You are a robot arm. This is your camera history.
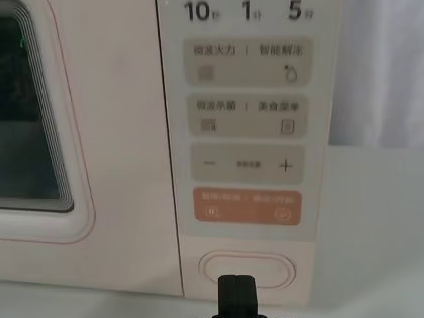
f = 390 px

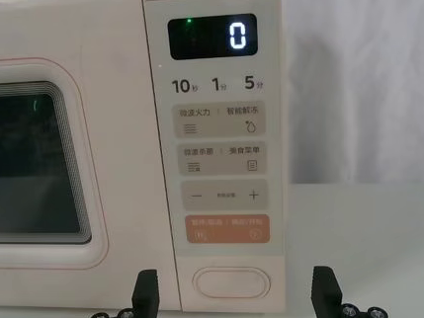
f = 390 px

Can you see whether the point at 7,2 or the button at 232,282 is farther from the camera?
button at 232,282
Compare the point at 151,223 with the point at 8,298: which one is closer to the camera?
point at 151,223
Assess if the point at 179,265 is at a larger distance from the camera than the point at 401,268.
No.
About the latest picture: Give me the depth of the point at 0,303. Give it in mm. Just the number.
328
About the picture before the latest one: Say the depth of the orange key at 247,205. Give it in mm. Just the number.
212
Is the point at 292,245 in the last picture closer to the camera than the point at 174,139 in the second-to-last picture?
No.
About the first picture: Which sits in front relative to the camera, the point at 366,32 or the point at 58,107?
point at 58,107
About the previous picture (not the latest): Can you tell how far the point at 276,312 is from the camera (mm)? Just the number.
257
